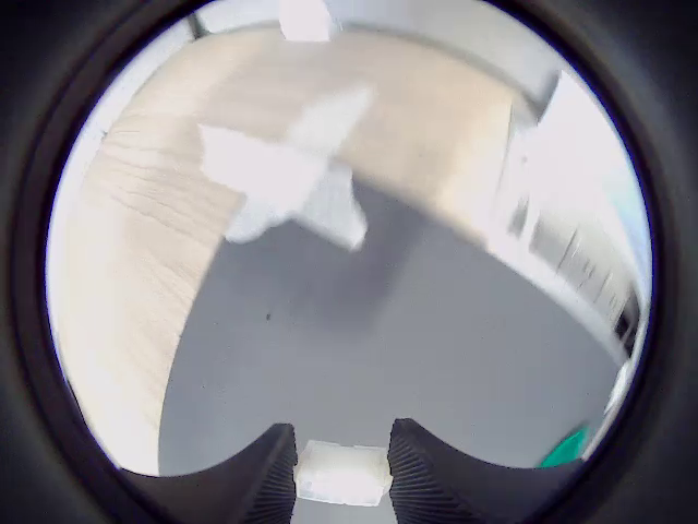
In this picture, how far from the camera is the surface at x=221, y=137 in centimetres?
The depth is 15.1 cm.
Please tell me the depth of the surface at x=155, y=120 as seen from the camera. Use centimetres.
The surface at x=155, y=120 sits about 16.2 cm away.
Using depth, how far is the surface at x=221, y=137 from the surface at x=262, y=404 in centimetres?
The distance is about 15.2 cm.
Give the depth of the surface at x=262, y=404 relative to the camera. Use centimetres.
Close to 13.3 cm.
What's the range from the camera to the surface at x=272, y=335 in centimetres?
Looks like 13.7 cm.
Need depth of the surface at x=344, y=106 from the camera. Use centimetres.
I'd say 14.9 cm.
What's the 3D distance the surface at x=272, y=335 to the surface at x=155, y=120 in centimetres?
Roughly 21.0 cm.
